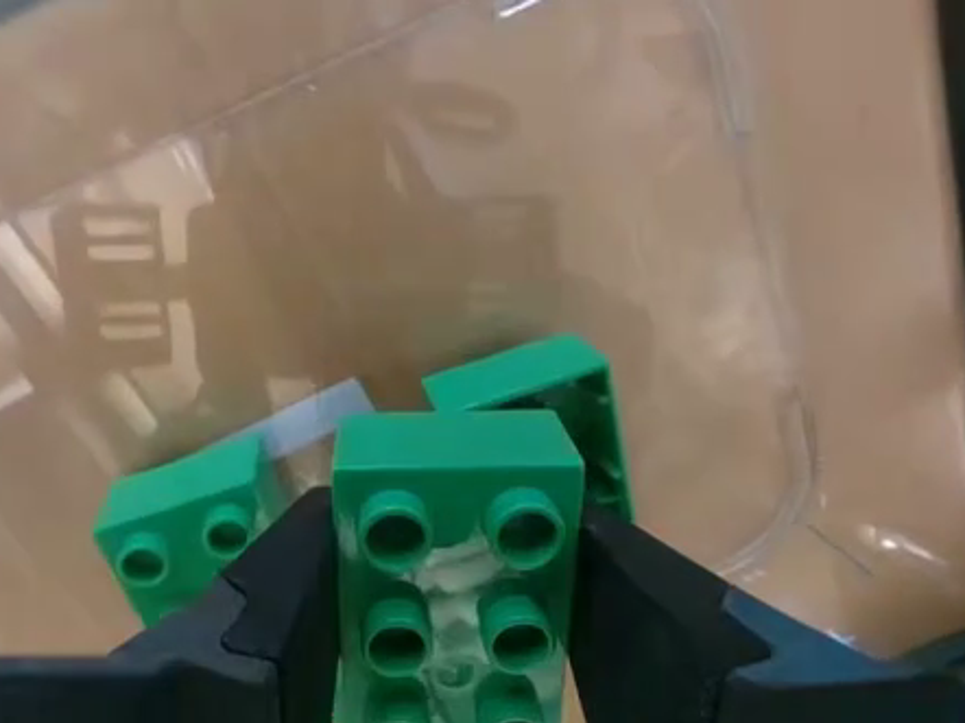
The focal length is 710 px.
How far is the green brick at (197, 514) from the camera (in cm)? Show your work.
Real size ≈ 3.4 cm
Endpoints: (109, 566), (272, 472)
Size in the image = √((272 - 109)² + (566 - 472)²) = 188 px
Distance from the camera = focal length · real size / size in the image = 710 · 3.4 / 188 = 12.8 cm
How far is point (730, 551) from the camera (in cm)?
18.4
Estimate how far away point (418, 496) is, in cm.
8.5
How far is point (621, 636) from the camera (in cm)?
7.7
